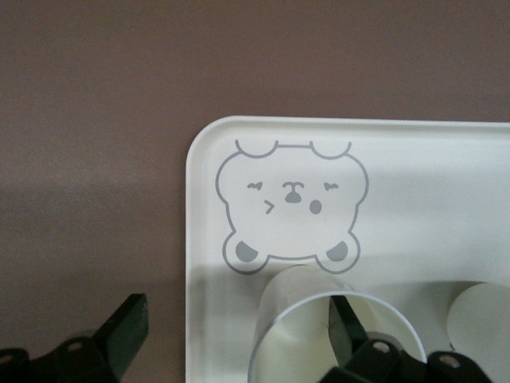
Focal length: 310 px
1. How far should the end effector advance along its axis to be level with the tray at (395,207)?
0.052 m
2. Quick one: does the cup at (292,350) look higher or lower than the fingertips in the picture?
lower
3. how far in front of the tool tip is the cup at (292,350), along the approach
0.039 m
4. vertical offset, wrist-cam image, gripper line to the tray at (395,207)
up by 0.050 m
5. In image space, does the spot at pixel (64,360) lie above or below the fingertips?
below
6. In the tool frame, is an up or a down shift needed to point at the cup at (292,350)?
down
